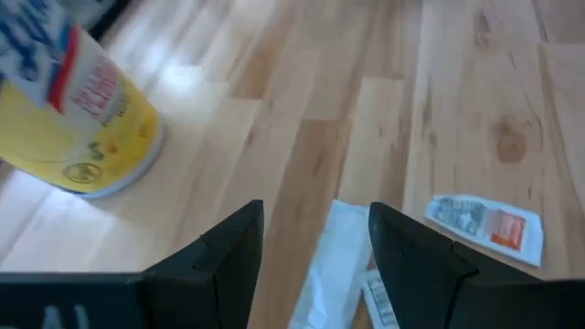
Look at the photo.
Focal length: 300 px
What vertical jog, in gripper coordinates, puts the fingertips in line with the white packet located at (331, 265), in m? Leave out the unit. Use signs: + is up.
-0.067
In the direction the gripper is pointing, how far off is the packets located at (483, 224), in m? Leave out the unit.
0.060
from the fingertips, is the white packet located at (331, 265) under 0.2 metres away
Yes.
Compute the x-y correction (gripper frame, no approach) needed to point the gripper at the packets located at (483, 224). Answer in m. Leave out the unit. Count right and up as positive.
(+0.105, -0.039)
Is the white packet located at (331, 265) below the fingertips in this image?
Yes.
